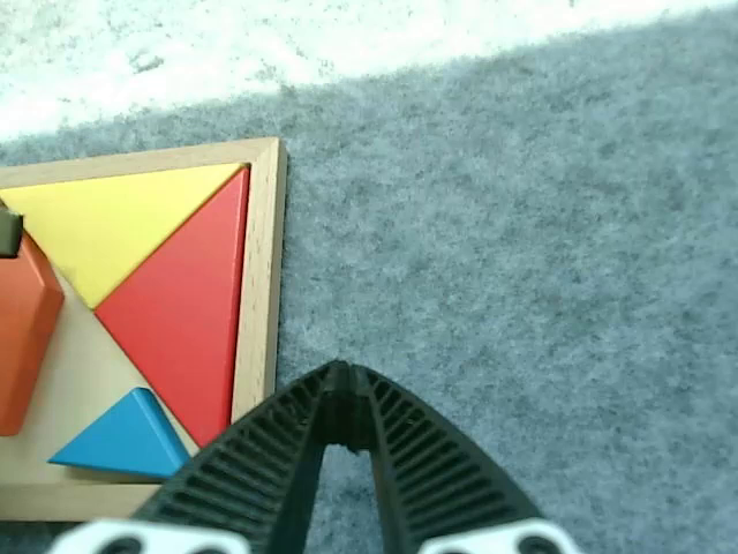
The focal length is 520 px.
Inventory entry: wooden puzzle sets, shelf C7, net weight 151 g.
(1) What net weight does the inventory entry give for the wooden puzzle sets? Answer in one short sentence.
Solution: The entry gives a net weight of 151 g.
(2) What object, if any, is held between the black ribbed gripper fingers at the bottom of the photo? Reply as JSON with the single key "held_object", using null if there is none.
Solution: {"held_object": null}
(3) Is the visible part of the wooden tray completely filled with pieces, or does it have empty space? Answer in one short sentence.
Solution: The tray is only partly filled, with empty space between the pieces.
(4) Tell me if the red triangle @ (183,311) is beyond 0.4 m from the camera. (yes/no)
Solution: No.
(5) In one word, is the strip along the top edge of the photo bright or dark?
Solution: Bright
